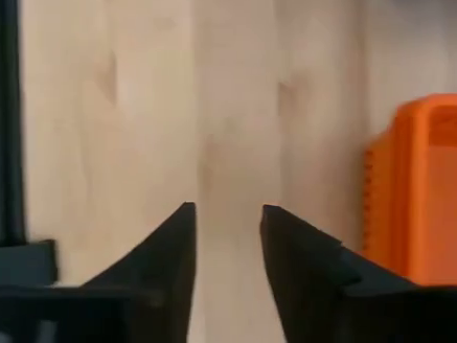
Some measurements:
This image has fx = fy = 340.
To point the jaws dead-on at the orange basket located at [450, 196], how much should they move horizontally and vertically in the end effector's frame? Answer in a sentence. The sideways and vertical offset from the gripper's axis to the orange basket located at [450, 196] is 12.4 cm right and 2.8 cm down.
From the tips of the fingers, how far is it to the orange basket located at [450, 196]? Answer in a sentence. The orange basket lies roughly 14.3 cm from the fingertips.
